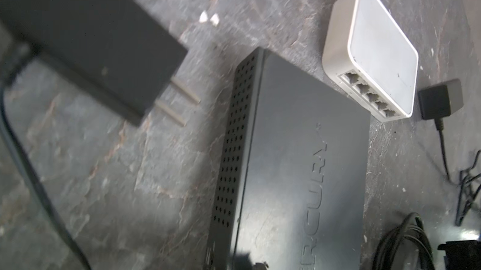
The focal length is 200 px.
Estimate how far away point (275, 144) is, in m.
0.106
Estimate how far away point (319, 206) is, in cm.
12.0
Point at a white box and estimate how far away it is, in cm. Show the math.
Pixel: (371, 55)
Endpoints: (332, 8), (410, 115)
Apparent size = √((410 − 332)² + (115 − 8)²) = 132 px
Actual size ≈ 11.4 cm
Distance = focal length × actual size ÷ apparent size = 200 × 11.4 ÷ 132 = 17.3 cm
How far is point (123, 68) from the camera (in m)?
0.072
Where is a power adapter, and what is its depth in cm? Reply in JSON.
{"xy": [91, 33], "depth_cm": 6.8}
